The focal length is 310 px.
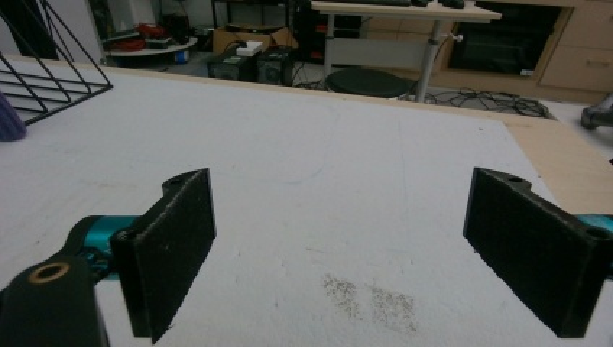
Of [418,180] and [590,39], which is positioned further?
[590,39]

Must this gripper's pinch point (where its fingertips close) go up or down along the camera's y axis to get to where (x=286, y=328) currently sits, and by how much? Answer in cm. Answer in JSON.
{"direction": "down", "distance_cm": 7.0}

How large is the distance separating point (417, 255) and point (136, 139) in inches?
10.93

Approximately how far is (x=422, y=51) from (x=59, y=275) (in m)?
2.03

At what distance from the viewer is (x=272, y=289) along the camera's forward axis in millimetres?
177

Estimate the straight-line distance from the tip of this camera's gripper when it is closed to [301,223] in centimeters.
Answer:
11.4

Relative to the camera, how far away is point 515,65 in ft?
7.80

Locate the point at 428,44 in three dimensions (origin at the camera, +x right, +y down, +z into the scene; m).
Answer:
(0.696, -0.736, 1.773)

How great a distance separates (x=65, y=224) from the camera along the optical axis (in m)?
0.21

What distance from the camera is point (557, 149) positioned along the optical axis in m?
0.38

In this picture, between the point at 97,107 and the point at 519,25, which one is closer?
the point at 97,107

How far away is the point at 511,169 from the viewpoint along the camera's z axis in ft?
0.98

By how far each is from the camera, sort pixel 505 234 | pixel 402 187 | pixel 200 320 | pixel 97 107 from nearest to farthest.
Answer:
pixel 505 234
pixel 200 320
pixel 402 187
pixel 97 107

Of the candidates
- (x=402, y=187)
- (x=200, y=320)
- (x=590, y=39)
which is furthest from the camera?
(x=590, y=39)

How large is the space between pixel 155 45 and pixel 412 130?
2.79 meters

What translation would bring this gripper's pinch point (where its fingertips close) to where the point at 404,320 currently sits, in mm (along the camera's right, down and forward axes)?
(43, 69, 53)

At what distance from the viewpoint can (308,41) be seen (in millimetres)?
2764

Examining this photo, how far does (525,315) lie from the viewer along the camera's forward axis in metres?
0.17

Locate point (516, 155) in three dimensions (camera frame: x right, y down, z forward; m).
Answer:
(0.217, -0.019, 0.321)

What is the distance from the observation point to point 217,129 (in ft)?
1.10

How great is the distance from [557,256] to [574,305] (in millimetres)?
10

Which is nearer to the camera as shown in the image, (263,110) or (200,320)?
(200,320)

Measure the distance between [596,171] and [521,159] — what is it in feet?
0.35

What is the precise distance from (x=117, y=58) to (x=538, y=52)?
326.8cm

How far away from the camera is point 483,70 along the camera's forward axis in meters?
2.45

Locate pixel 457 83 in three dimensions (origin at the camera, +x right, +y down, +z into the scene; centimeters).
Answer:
(122.3, -73.1, 252.0)

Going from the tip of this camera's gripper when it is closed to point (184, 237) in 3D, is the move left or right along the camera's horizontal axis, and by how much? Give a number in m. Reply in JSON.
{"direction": "left", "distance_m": 0.041}
